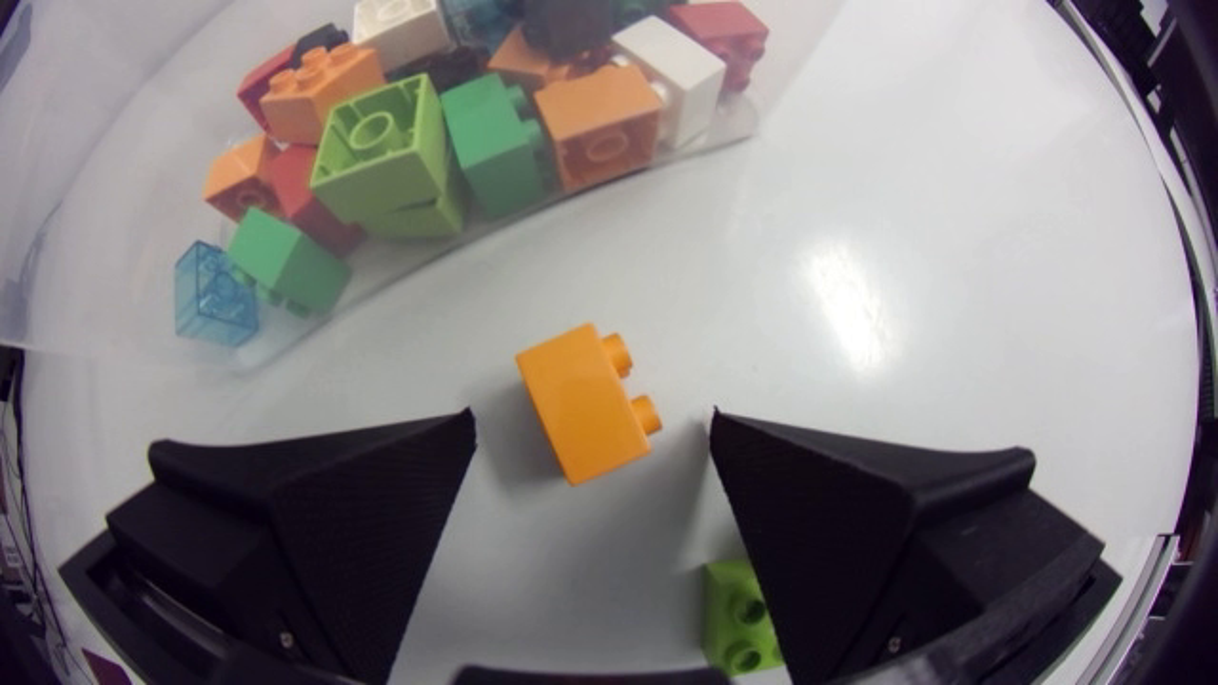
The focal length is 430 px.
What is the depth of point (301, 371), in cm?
12.7
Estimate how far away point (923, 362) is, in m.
0.116
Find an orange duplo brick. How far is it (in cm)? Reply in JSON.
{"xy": [585, 404], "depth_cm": 9.0}
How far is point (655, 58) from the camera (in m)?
0.084
